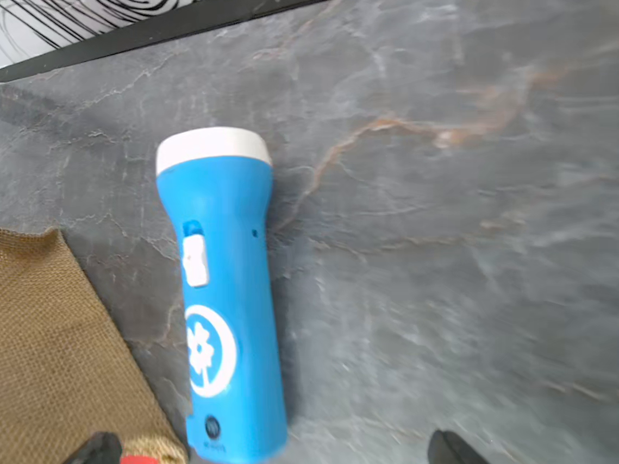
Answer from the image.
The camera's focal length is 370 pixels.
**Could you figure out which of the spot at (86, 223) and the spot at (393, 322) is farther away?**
spot at (86, 223)

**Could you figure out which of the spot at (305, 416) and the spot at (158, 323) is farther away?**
spot at (158, 323)

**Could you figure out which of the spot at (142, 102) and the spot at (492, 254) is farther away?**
spot at (142, 102)

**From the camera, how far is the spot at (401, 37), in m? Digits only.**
0.150

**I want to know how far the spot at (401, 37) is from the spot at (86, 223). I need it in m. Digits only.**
0.221

